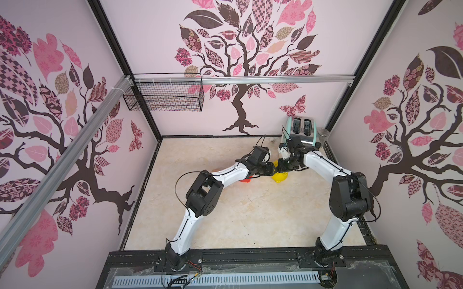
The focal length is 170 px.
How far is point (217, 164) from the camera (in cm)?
108.7
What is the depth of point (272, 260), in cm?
76.2
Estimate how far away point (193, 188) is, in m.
0.584
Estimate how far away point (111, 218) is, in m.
0.837
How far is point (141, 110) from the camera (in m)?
1.058
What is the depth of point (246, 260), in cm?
76.1
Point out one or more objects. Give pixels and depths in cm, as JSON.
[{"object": "white slotted cable duct", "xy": [300, 278], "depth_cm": 71.4}, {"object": "glass jar behind toaster", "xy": [322, 134], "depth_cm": 104.4}, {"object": "black base frame", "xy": [377, 268], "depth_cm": 73.5}, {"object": "black wire basket", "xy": [137, 96], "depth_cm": 99.2}]
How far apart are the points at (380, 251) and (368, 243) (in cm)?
4.8
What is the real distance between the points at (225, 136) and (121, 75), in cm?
67.6
